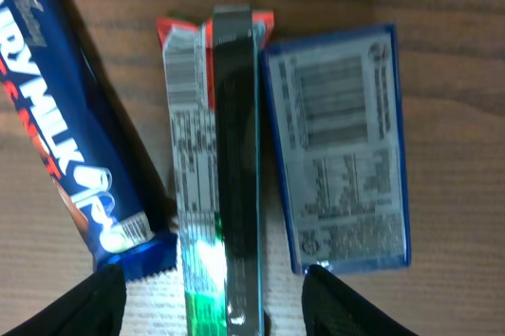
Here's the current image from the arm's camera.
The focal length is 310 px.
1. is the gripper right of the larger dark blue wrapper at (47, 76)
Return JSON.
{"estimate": true}
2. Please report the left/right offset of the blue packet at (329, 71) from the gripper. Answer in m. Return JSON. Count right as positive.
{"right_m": 0.036}
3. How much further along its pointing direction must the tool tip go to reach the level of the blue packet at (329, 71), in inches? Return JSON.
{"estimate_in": 0.9}
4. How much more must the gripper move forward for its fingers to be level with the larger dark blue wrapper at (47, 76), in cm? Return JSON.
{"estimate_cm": 3.5}
